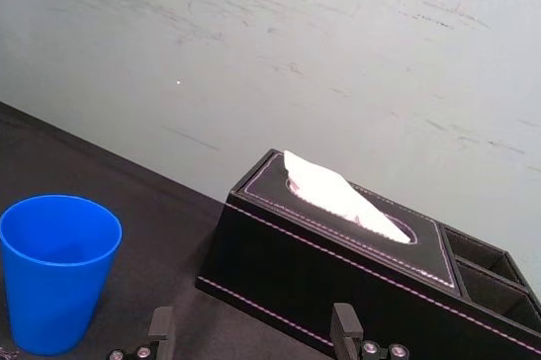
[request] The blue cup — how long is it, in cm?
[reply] About 10 centimetres
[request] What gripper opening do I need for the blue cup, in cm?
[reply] About 5 centimetres
